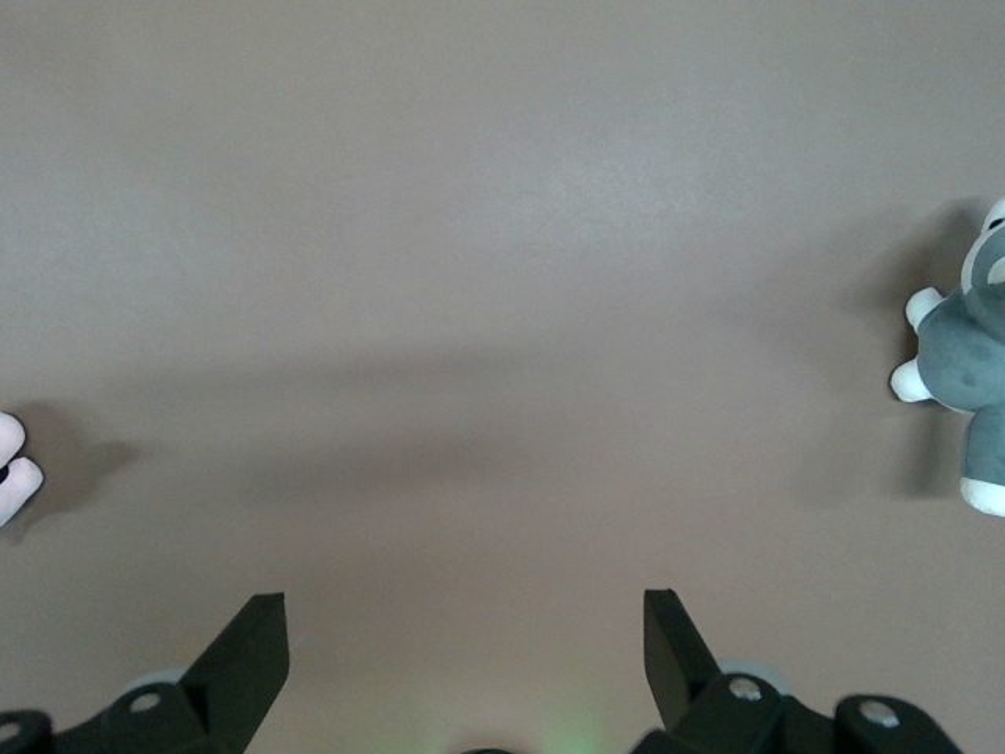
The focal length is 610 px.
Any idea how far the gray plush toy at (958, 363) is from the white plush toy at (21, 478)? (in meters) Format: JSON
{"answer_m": 0.902}

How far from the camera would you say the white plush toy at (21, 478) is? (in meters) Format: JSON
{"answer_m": 0.618}

